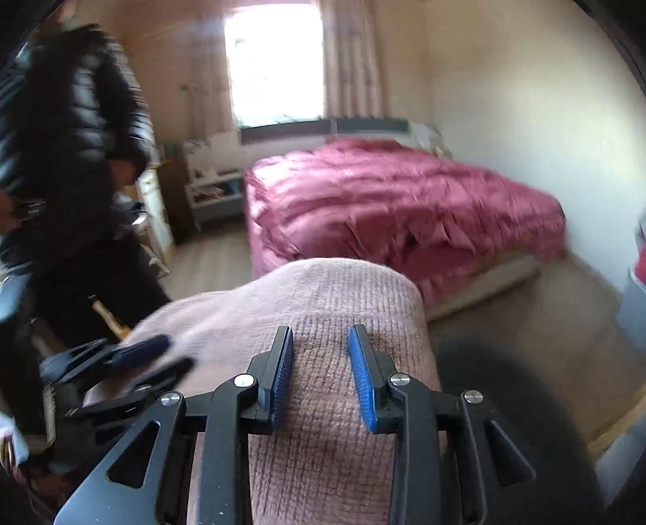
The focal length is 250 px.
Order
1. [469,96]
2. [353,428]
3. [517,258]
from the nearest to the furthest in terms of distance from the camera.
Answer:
[353,428] < [517,258] < [469,96]

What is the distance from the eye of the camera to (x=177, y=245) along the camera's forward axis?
2082mm

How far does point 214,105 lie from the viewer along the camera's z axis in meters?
1.820

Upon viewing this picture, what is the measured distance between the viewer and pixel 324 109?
2245 mm

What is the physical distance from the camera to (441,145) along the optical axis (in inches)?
105.56

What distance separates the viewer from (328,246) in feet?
1.832

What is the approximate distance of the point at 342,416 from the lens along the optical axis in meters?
0.079

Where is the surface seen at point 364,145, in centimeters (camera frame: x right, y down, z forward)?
(41.0, -114.8, 206.5)

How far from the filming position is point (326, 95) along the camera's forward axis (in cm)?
216.6

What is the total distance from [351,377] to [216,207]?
244.3cm

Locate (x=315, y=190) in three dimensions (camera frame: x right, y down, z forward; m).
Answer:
(-0.013, -0.258, 0.782)

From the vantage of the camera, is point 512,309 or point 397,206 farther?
point 512,309

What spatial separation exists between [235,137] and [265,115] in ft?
1.318

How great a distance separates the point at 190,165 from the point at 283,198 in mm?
1846

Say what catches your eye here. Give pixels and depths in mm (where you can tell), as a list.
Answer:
- black padded jacket (73, 162)
- crumpled magenta quilt (384, 202): 671 mm

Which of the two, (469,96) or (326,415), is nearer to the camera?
(326,415)

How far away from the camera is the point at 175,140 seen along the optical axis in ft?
6.068

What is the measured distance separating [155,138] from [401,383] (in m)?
2.662
